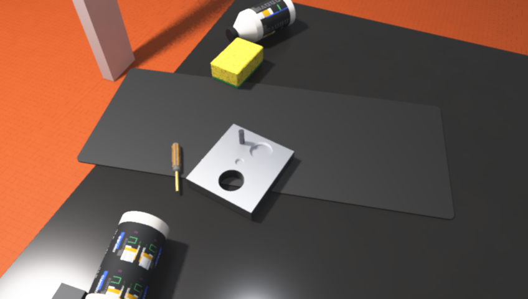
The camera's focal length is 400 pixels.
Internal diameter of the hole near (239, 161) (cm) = 1.5
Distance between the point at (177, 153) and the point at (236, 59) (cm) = 23.2
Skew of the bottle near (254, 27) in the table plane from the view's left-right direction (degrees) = 40
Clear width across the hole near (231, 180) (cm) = 4.1
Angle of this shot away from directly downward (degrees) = 39
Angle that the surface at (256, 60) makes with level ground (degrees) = 89
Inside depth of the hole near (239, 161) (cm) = 0.4
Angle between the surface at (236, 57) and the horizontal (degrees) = 0
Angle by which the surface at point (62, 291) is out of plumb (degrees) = 90
